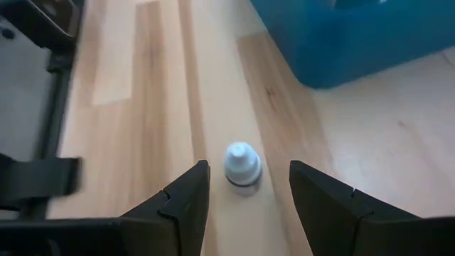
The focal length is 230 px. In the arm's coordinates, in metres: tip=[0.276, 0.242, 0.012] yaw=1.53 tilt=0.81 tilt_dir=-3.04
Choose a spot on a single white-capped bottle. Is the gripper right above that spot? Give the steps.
Single white-capped bottle: at (242, 168)
Spot straight below the gripper: (250, 168)
Error right in the image ≈ -0.003 m
Error up in the image ≈ -0.003 m
Image right, in the arm's axes = (cos(yaw), sin(yaw)) = (cos(1.53), sin(1.53)) = (0.041, 0.999)
Image up, in the arm's axes = (-sin(yaw), cos(yaw)) = (-0.999, 0.041)
Move = error right × image right + error up × image up = -0.003 × (0.041, 0.999) + (-0.003) × (-0.999, 0.041) = (0.003, -0.003) m
New position = tip + move = (0.276, 0.242) + (0.003, -0.003) = (0.279, 0.239) m
Distance to move = √(0.003² + (-0.003)²) = 0.004 m
Lined up (within 0.02 m)? 0.004 < 0.02, so yes
